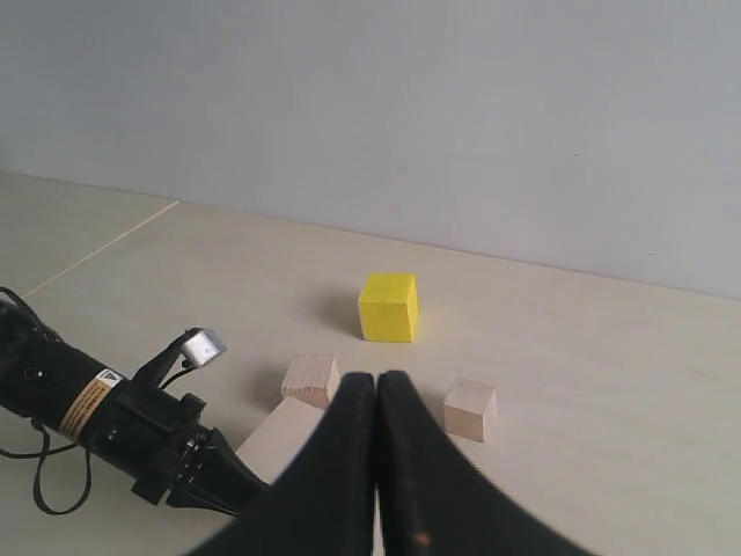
For the fingers to line up with the large cube @ [279, 440], the hand should shift 73 mm to the left.
In the wrist camera image, the vertical offset of the large cube @ [279, 440] from the gripper's pointing line is 240 mm down.
Measured along the approach axis, the fingertips are short of the large cube @ [279, 440] by 295 mm.
